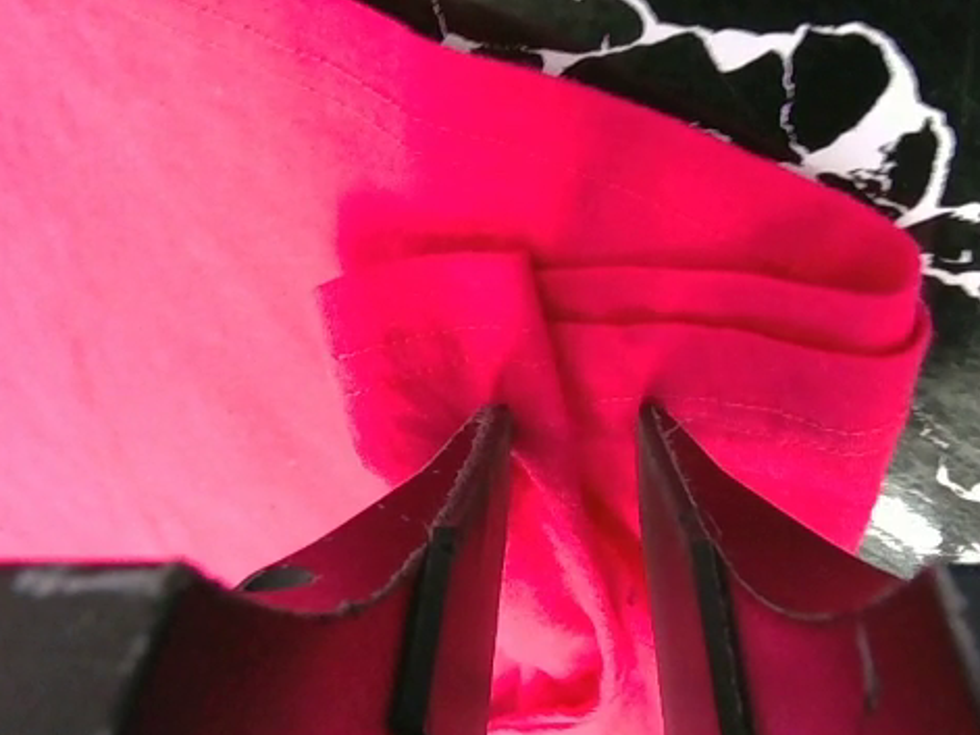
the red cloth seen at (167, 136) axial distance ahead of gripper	5.5 cm
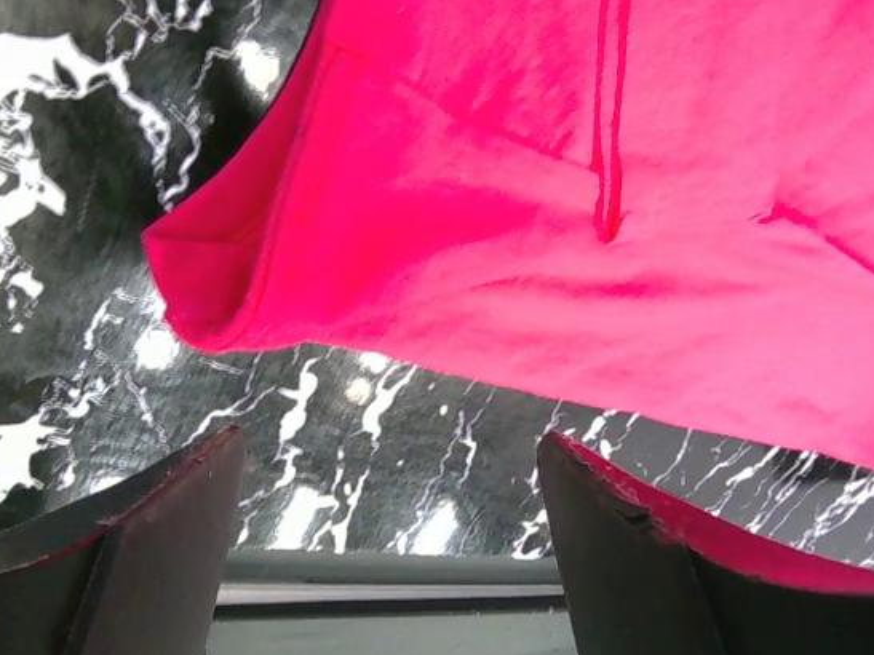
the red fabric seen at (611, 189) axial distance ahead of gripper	10.5 cm
